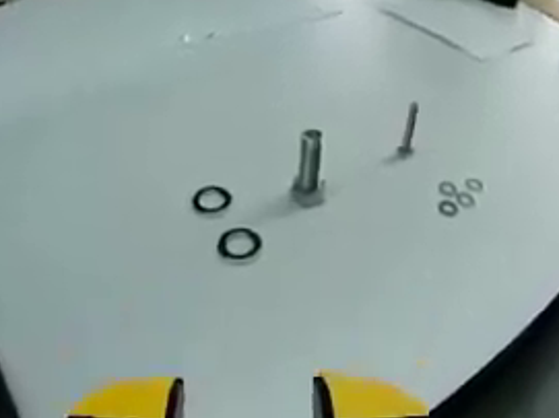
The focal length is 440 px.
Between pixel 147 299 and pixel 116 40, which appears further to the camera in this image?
pixel 116 40

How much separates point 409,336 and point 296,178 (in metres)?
0.170

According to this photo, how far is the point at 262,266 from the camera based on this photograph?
34.3cm

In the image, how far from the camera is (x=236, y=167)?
42.6 centimetres

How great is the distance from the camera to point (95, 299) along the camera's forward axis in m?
0.315

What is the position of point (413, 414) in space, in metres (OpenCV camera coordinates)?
(0.029, 0.044, 0.084)

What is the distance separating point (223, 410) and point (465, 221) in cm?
26.4

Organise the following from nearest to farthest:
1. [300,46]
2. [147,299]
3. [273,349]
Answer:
[273,349] → [147,299] → [300,46]

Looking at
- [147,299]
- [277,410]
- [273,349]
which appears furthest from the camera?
[147,299]

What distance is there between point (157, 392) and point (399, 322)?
249 millimetres

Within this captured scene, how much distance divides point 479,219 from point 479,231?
0.054 ft

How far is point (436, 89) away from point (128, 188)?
405 mm

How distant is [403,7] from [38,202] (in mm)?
729

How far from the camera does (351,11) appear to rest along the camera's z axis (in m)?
0.742

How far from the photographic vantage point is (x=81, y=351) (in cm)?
28.3

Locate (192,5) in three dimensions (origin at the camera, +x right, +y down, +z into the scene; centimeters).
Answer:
(-16.2, -39.2, 76.5)

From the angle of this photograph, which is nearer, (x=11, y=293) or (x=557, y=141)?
(x=11, y=293)

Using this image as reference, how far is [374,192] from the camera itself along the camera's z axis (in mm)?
403

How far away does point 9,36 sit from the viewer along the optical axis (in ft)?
2.344

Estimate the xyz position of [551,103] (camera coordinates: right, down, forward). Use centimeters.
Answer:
(40.3, -14.6, 53.9)

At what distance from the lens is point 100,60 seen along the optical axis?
0.601 metres

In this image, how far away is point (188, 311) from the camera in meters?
0.312

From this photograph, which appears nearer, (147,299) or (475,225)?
(147,299)
